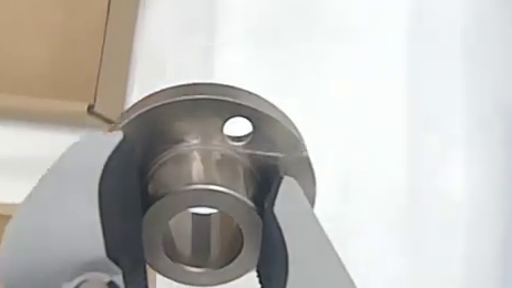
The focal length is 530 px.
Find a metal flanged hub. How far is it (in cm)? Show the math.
Location: (212, 143)
Edges: (201, 83), (242, 275)
Span in the image = √((242 - 201)² + (275 - 83)²) = 196 px
Real span ≈ 4.7 cm
Distance from the camera = focal length × real span / span in the image = 530 × 4.7 / 196 = 12.7 cm
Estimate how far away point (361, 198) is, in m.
0.365
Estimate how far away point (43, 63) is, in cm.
40.7
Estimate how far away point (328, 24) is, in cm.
37.6
